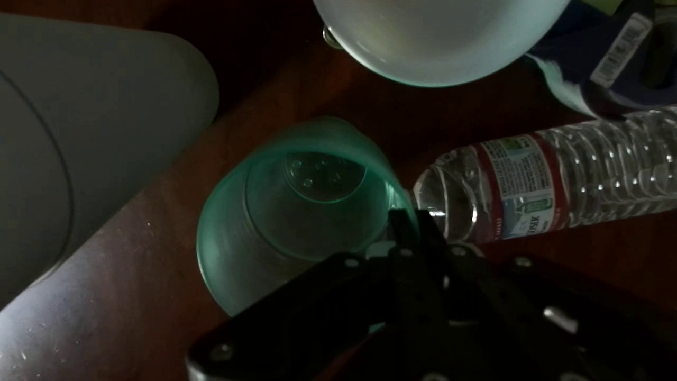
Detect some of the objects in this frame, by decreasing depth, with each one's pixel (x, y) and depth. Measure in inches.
- clear plastic water bottle: [591, 172], 8.8 in
- white bowl: [431, 43], 8.1 in
- white plastic container: [90, 114], 4.9 in

